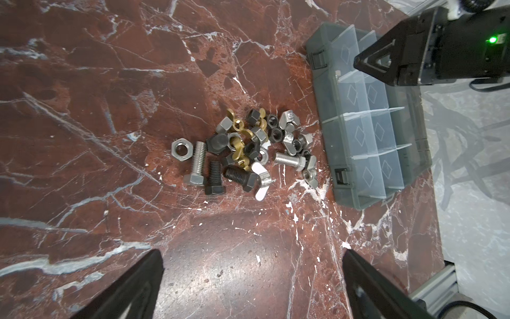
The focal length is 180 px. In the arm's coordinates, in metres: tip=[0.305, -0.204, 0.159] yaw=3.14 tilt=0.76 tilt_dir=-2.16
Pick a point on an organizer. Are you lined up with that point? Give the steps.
Organizer: pixel (326, 138)
Where the gripper would land if lowered vertically: (199, 218)
Offset right in the image ≈ 0.220 m
Offset up in the image ≈ 0.116 m
Image right, in the arm's axes = (cos(yaw), sin(yaw)) = (cos(3.14), sin(3.14)) = (-1.000, 0.002)
Image up, in the arm's axes = (-sin(yaw), cos(yaw)) = (-0.002, -1.000)
Move = offset right * image right + offset up * image up = 0.220 * (-1.000, 0.002) + 0.116 * (-0.002, -1.000) = (-0.220, -0.116) m
New position = tip + move = (0.305, -0.204) + (-0.220, -0.116) = (0.085, -0.320) m
Length of the move = sqrt((-0.220)^2 + (-0.116)^2) = 0.249 m
Lined up (within 0.02 m)? 0.249 >= 0.02, so no
